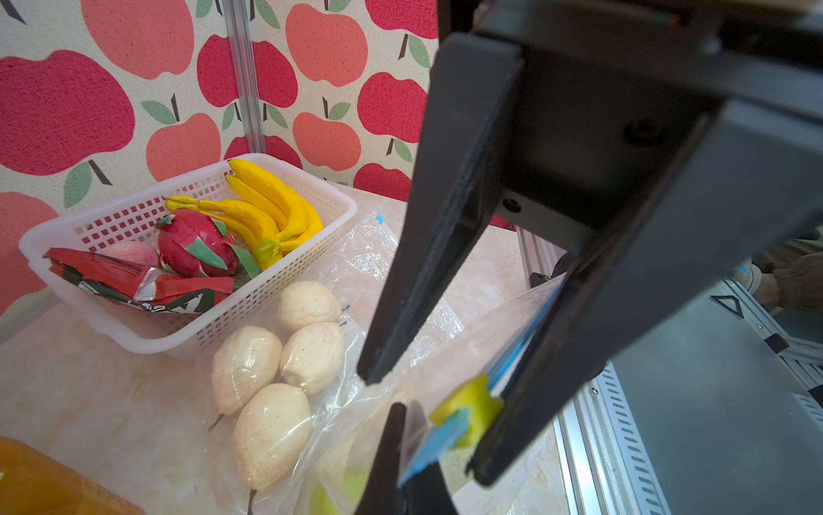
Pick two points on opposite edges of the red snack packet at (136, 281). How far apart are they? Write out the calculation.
Actual span ≈ 4.6 cm
Edge pixels: (132, 306), (140, 263)
Span in the image = sqrt((140 - 132)^2 + (306 - 263)^2) = 44 px
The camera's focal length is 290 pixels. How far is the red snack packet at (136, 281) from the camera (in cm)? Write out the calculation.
Distance from the camera = focal length * actual span / span in the image = 290 * 4.6 / 44 = 30.3 cm
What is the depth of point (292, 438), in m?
0.28
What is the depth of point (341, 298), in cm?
48.8
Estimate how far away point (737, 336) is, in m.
0.60
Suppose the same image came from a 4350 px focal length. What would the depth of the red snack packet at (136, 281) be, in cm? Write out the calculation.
Distance from the camera = focal length * actual span / span in the image = 4350 * 4.6 / 44 = 454.8 cm
